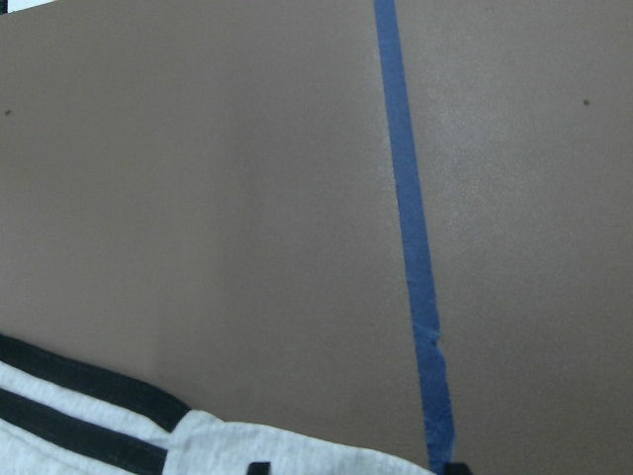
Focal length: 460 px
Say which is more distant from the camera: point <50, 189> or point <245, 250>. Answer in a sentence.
Point <50, 189> is farther.
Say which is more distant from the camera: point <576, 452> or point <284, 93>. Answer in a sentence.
Point <284, 93> is farther.
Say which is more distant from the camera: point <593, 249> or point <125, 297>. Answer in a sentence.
Point <125, 297> is farther.
